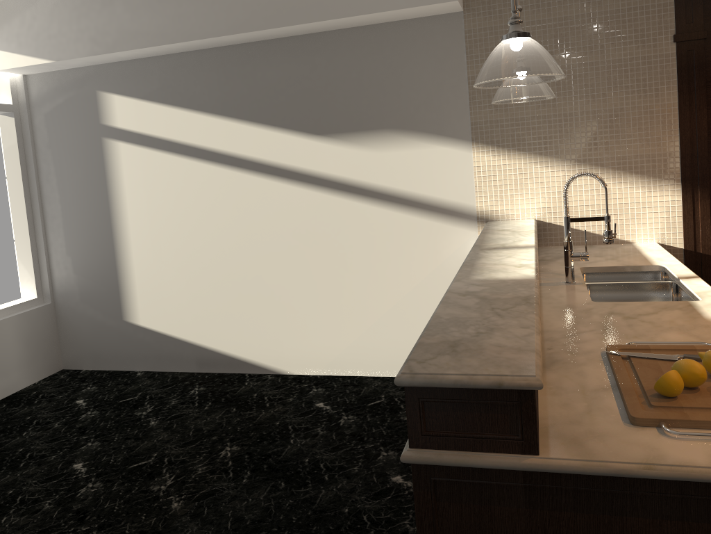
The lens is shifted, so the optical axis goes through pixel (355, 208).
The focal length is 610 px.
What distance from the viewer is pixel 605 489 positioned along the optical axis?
133 cm

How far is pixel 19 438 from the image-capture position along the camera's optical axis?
3.89 meters

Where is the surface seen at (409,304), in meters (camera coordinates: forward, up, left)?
(4.34, -0.68, -0.38)

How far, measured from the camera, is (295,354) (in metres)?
4.62

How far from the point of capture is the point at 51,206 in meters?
5.11

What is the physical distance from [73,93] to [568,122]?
12.4 feet

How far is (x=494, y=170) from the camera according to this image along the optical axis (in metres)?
4.08

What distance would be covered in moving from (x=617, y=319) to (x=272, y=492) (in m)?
1.83

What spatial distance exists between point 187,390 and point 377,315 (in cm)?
150

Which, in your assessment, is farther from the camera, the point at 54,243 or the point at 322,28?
the point at 54,243

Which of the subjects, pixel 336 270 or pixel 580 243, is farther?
pixel 336 270

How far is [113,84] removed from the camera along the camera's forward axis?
4.82 metres

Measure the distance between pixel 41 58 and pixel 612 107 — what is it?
161 inches

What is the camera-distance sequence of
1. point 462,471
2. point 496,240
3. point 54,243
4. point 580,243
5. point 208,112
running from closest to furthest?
point 462,471 < point 496,240 < point 580,243 < point 208,112 < point 54,243

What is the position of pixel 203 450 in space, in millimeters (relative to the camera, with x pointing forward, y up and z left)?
(3506, -1382, 868)

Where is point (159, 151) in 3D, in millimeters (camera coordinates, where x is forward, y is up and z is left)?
(4769, 443, 1526)

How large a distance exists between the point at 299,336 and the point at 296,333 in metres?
0.03

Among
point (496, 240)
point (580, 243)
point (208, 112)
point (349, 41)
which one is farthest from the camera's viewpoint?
point (208, 112)

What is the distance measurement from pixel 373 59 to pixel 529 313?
2.79 metres

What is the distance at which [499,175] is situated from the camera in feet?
13.4

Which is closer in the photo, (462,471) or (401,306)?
(462,471)

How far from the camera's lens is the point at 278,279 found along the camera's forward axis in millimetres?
4601

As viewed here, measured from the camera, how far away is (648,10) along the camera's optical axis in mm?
3725
